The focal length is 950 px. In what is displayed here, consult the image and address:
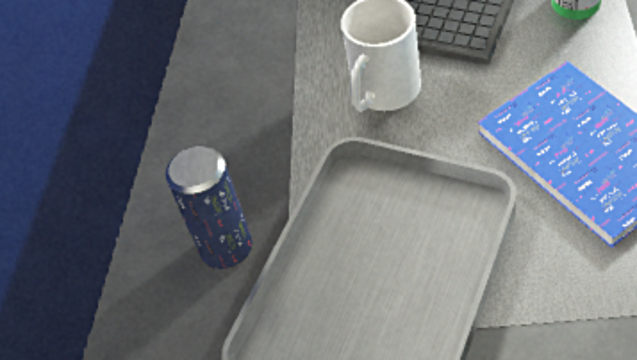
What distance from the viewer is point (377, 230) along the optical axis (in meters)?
0.949

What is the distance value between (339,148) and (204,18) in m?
0.296

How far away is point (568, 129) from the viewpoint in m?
0.971

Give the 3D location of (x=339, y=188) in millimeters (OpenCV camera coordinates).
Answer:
(23, 8, 988)

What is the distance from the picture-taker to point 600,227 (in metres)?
0.895

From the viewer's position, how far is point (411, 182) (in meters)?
0.978

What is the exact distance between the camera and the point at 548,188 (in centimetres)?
94.4

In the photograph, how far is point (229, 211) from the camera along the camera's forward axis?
89.1 cm

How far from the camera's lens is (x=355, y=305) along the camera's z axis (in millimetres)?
903

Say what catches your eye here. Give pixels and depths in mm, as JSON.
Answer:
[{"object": "can", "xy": [209, 205], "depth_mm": 869}, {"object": "mug", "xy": [386, 63], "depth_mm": 986}, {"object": "book", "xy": [591, 152], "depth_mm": 949}]

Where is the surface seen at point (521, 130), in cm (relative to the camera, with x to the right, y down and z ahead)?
(21.3, -5.1, 97.9)

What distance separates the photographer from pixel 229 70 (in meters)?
1.120
